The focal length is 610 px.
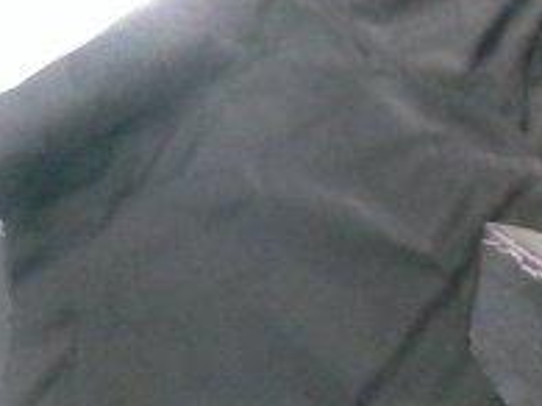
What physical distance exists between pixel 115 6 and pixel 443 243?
0.547 ft

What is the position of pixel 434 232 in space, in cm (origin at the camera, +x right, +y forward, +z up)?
(4.6, 18.1, -0.8)

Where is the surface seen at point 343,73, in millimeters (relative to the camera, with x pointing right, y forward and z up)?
(24, 211, 44)

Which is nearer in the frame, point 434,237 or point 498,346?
point 498,346

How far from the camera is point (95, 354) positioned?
154mm

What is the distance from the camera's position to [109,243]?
173mm

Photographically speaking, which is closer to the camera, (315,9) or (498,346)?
(498,346)

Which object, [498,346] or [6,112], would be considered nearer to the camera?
[498,346]

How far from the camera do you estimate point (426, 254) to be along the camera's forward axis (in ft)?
0.576

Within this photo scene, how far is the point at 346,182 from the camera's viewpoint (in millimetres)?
191

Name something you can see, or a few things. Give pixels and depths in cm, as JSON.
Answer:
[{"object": "fabric", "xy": [373, 93], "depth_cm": 20.8}]

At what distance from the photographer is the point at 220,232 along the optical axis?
0.179 meters

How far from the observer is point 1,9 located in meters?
0.254

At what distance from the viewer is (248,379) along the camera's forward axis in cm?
15.1

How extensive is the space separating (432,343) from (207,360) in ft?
0.187

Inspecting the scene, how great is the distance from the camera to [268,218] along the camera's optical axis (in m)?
0.183

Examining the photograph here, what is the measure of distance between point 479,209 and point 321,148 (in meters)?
0.050

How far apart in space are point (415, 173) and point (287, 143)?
4.0 cm
